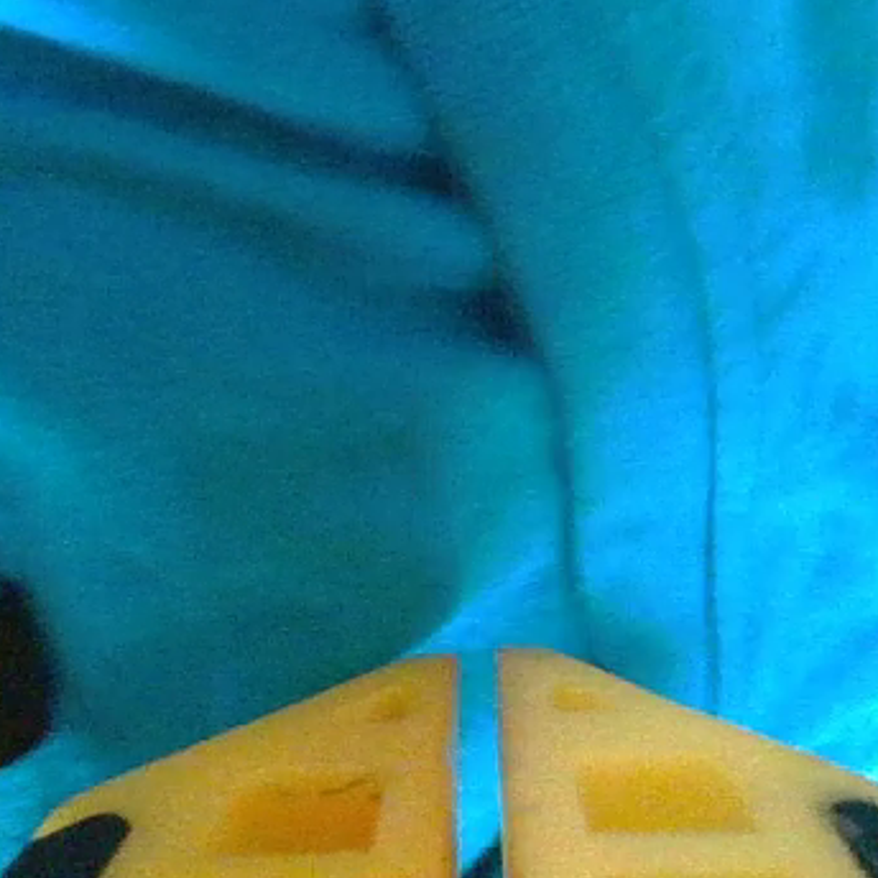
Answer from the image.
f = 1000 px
finger-to-blue cloth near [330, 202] gap: 0.048 m
